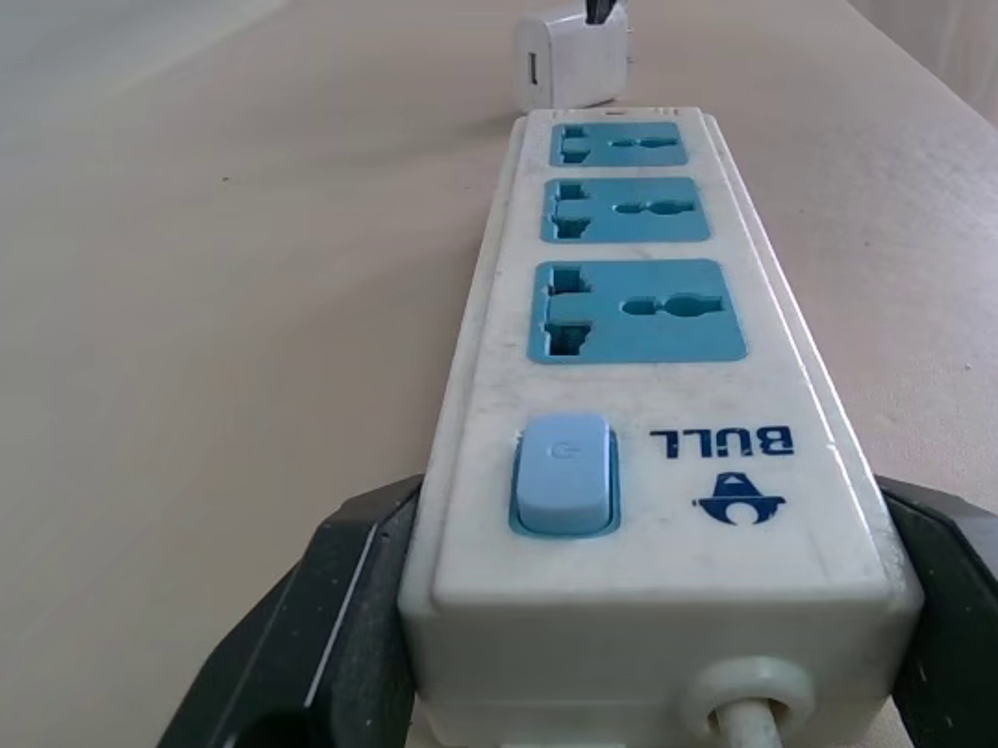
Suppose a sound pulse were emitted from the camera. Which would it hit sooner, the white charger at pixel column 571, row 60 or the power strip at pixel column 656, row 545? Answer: The power strip
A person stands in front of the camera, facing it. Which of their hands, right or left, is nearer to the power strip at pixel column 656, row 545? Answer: Left
